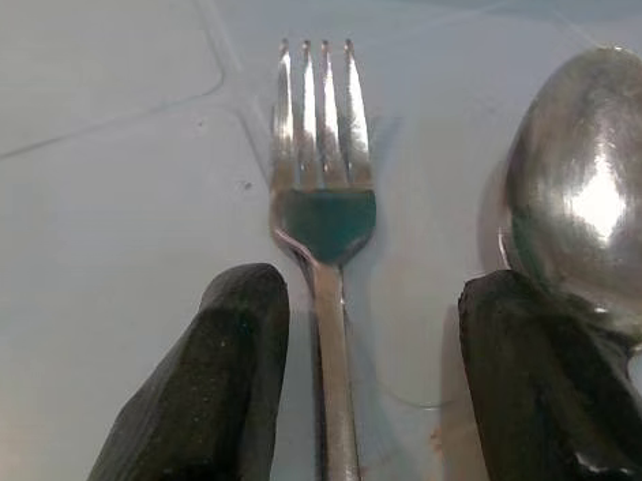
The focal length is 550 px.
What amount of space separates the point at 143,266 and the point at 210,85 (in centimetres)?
5.6

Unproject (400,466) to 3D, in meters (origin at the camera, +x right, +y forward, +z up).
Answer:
(0.013, 0.088, -0.037)

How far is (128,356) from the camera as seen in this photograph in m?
0.10

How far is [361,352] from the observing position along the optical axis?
3.98 inches

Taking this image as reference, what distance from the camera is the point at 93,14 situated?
172 millimetres

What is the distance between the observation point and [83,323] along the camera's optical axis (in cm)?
10.7

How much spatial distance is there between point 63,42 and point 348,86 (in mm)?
85

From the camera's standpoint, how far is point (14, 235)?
0.12m

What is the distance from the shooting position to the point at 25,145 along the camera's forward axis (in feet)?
0.44

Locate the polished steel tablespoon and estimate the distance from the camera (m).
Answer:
[605,188], 0.102 m

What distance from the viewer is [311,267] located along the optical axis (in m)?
0.11

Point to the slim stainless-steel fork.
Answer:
[321, 175]

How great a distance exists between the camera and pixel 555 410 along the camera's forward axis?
0.213ft

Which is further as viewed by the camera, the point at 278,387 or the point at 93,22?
the point at 93,22

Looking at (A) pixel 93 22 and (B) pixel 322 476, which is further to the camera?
(A) pixel 93 22

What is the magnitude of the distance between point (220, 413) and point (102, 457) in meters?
0.01

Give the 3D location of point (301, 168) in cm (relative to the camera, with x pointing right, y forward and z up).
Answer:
(-0.4, 12.8, 1.7)

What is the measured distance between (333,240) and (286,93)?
4.9 centimetres

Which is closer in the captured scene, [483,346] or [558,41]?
[483,346]
